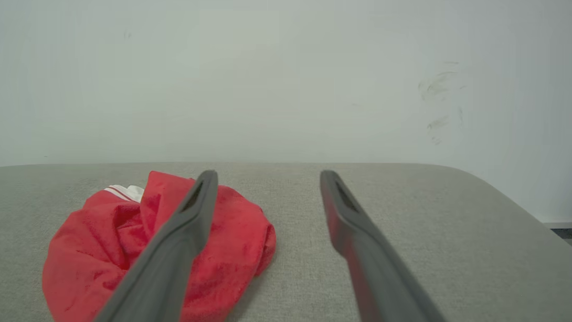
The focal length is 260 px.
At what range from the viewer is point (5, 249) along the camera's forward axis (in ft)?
0.871

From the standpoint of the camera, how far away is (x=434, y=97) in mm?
634

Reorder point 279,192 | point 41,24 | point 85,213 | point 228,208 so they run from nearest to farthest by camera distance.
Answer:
point 85,213 < point 228,208 < point 279,192 < point 41,24

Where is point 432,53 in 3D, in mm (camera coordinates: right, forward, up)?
(331, 596, 244)

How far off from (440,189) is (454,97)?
33.2cm

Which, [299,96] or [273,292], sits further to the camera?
[299,96]

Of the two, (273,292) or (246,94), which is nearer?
(273,292)

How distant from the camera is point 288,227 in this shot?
0.313 meters

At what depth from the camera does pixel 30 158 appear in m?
0.725

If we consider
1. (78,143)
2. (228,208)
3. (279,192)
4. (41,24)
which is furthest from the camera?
(78,143)

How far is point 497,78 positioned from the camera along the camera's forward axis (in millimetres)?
615

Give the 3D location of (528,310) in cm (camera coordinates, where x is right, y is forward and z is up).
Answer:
(21.8, 23.0, -13.4)

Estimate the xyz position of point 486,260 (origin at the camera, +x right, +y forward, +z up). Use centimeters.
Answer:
(21.5, 28.1, -10.7)

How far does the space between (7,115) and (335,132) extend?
0.962 meters

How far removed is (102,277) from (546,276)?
41.4 cm

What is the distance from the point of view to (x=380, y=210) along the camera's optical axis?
352mm

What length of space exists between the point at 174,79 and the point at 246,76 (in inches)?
7.30

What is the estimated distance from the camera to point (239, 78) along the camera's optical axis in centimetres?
62.0

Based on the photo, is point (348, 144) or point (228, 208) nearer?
point (228, 208)

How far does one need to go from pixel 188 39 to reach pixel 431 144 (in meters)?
0.661

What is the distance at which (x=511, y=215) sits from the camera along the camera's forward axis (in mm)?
364

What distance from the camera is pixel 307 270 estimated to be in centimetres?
25.7

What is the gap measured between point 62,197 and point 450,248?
543mm
